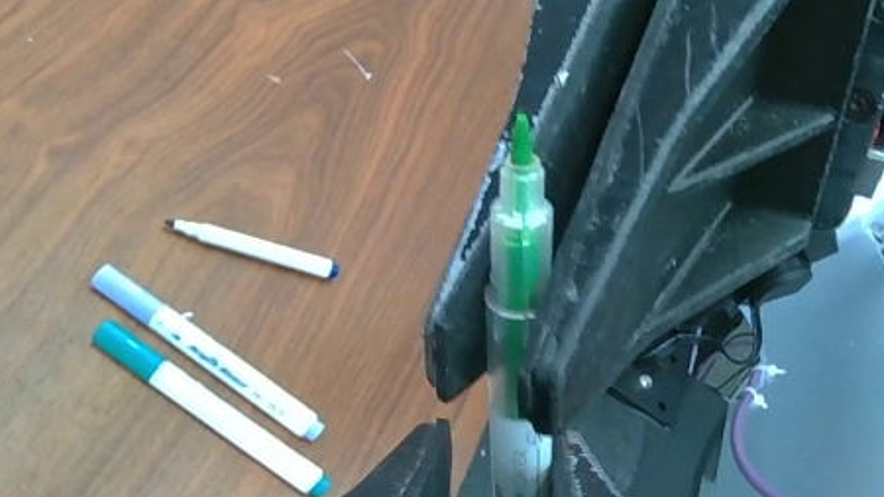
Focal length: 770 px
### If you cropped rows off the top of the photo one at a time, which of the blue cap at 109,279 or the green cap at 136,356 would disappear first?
the blue cap

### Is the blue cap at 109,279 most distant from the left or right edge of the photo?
right

